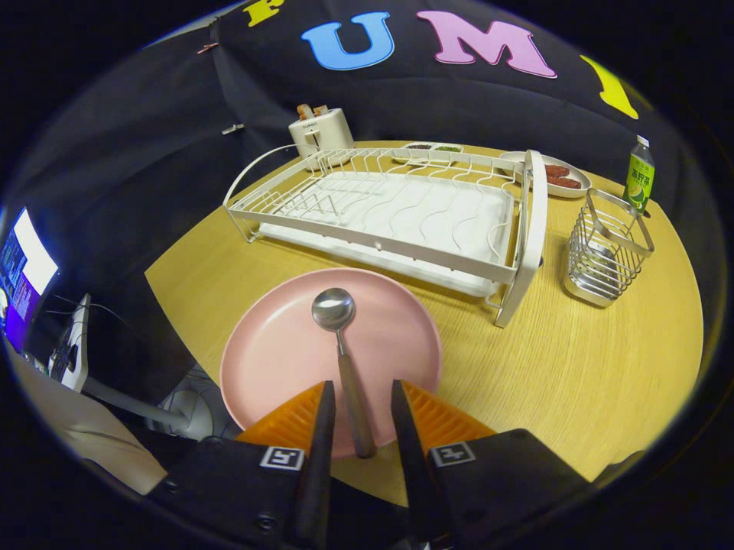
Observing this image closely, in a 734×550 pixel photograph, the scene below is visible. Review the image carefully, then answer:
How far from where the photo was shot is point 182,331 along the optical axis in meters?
0.28

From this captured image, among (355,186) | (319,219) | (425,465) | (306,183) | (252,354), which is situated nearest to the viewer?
(425,465)

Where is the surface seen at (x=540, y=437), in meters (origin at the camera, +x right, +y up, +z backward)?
(0.131, -0.136, -0.111)

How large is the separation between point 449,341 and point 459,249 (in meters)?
0.13

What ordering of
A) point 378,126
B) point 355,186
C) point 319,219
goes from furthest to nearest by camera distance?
1. point 378,126
2. point 355,186
3. point 319,219

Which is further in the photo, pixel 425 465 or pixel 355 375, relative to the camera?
pixel 355 375

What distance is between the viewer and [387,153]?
1.244 ft

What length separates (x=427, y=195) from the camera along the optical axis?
36.5cm

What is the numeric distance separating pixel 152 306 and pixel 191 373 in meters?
0.50

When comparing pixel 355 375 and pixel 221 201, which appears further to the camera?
pixel 221 201

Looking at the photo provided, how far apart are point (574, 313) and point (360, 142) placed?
0.82 meters

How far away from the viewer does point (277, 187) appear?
55.5 centimetres

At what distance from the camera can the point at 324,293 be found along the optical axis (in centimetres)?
24.0

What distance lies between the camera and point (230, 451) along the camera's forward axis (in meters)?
0.05

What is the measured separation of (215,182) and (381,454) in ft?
3.60

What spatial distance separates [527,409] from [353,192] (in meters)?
0.43

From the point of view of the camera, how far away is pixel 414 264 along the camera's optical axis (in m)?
0.24

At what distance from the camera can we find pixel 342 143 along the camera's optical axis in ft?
1.72

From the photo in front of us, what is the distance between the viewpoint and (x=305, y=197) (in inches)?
17.83

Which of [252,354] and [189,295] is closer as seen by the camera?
[252,354]

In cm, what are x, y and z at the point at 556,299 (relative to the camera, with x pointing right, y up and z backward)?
(19.1, -2.5, -19.9)

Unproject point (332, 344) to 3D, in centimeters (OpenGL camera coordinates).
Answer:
(-3.0, -7.2, -21.5)

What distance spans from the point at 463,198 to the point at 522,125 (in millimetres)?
470
